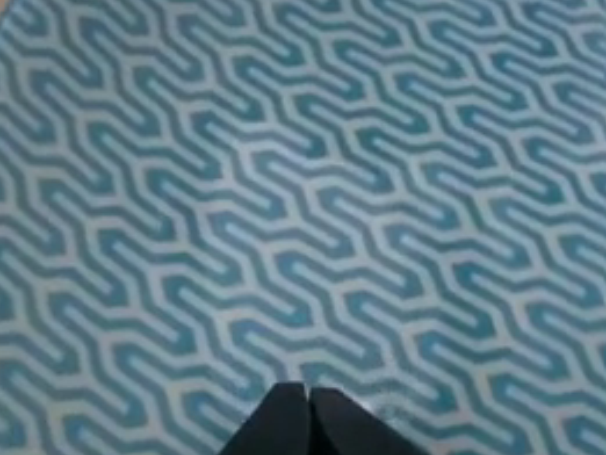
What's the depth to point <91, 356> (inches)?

Roughly 4.1 in from the viewpoint.

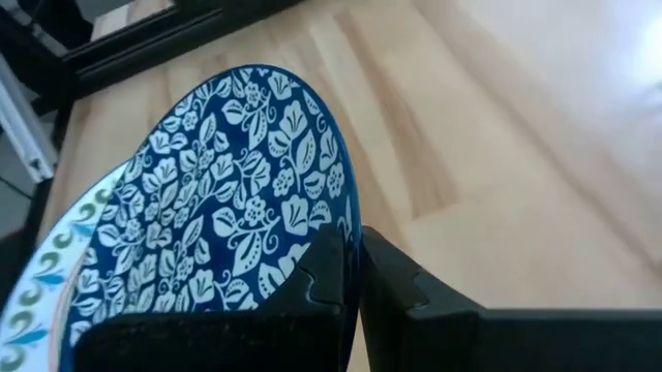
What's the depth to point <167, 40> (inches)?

Roughly 14.3 in from the viewpoint.

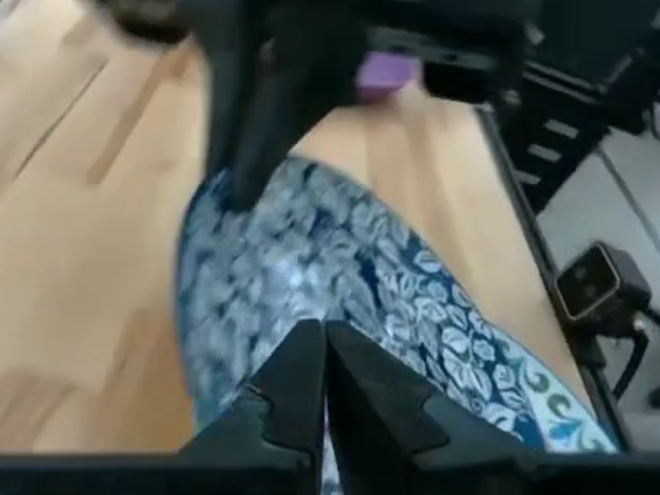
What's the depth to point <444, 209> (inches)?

Roughly 17.1 in from the viewpoint.

